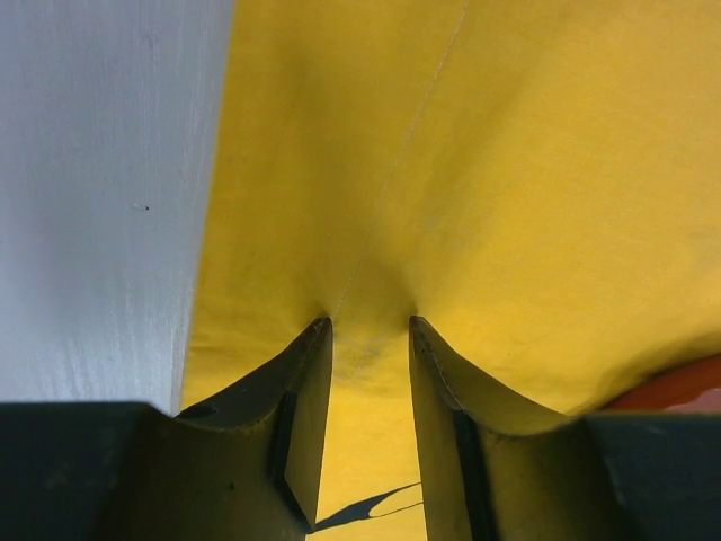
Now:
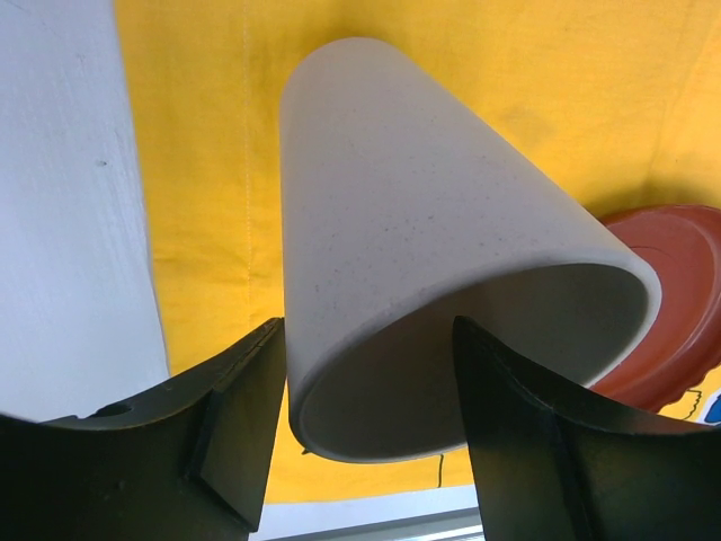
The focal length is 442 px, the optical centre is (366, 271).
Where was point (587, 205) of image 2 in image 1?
[717, 334]
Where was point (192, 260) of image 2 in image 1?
[243, 348]
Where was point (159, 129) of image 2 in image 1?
[255, 179]
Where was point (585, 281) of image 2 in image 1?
out of view
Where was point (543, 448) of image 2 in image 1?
on the gripper
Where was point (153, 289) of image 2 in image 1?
[178, 374]
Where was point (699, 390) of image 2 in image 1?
hidden
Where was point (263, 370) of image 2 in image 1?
on the gripper
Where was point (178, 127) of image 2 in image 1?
[285, 182]
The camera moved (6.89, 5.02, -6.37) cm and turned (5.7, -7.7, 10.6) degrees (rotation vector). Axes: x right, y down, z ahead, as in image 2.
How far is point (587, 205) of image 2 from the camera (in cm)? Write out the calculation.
In image 1: (717, 334)
Lens distortion: small
Without the rotation = (717, 334) rotated by (-5.7, 7.7, -10.6) degrees = (843, 309)
Disparity in x = 843 - 587 = 256 px
Pixels from centre = 843 - 366 = 477 px
Depth = (focal length · move right - pixels from centre · move ahead) / disparity = (442 · 6.89 - 477 · (-6.37)) / 256 = (3045.38 - (-3038.49)) / 256 = 6083.87 / 256 = 23.8 cm
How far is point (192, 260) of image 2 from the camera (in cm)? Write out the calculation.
In image 1: (243, 348)
Lens distortion: small
Without the rotation = (243, 348) rotated by (-5.7, 7.7, -10.6) degrees = (323, 408)
Disparity in y = 408 - 260 = 148 px
Pixels from centre = 408 - 271 = 137 px
Depth = (focal length · move down - pixels from centre · move ahead) / disparity = (442 · 5.02 - 137 · (-6.37)) / 148 = (2218.84 - (-872.69)) / 148 = 3091.53 / 148 = 20.9 cm
